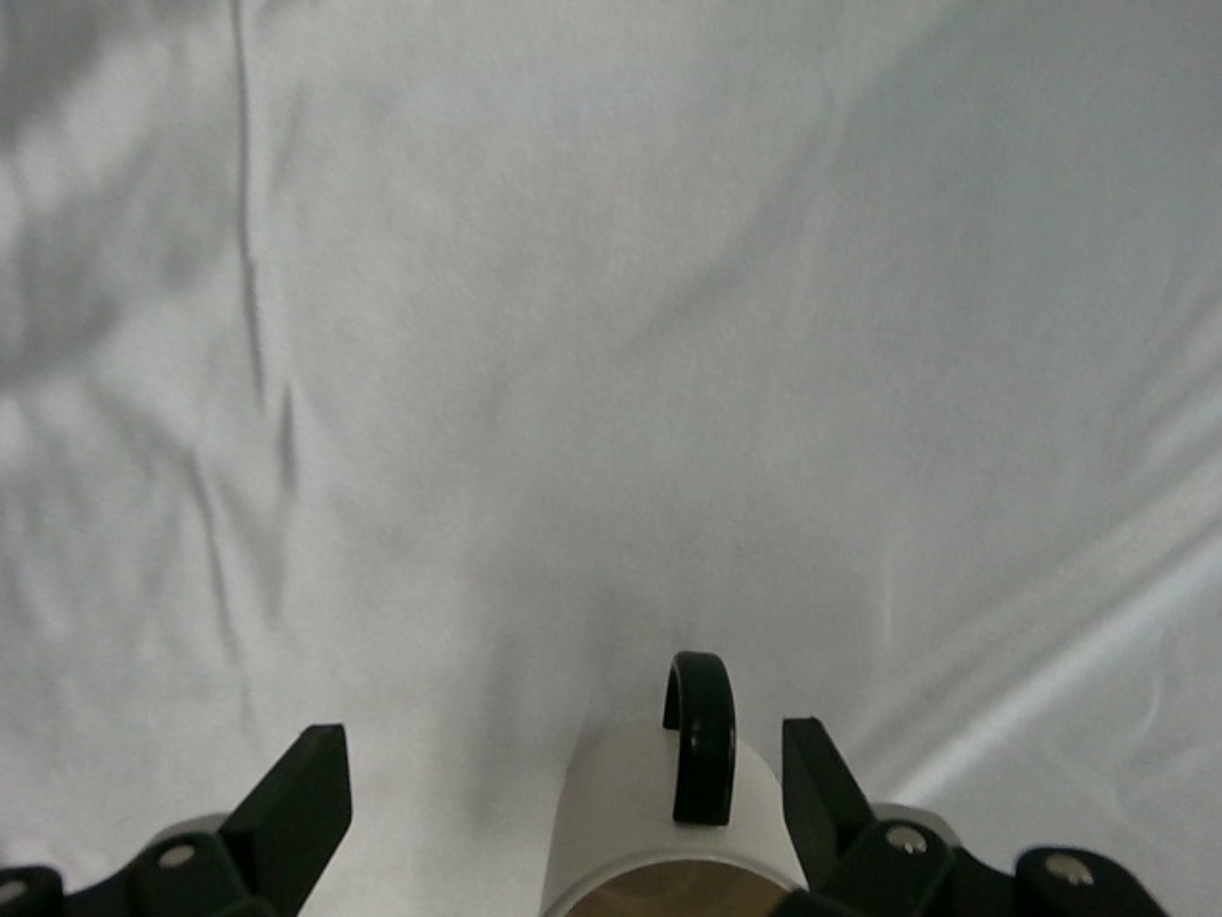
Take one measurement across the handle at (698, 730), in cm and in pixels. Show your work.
Actual size ≈ 4.2 cm
Edge pixels: (698, 654), (698, 824)
Size in pixels = 824 − 654 = 170 px
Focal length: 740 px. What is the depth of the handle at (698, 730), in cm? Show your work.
Depth = focal length × actual size / size in pixels = 740 × 4.2 / 170 = 18.3 cm
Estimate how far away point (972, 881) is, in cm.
10.0
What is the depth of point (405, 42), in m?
0.240
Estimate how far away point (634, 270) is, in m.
0.250
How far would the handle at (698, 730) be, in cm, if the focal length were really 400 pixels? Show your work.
Depth = focal length × actual size / size in pixels = 400 × 4.2 / 170 = 9.9 cm
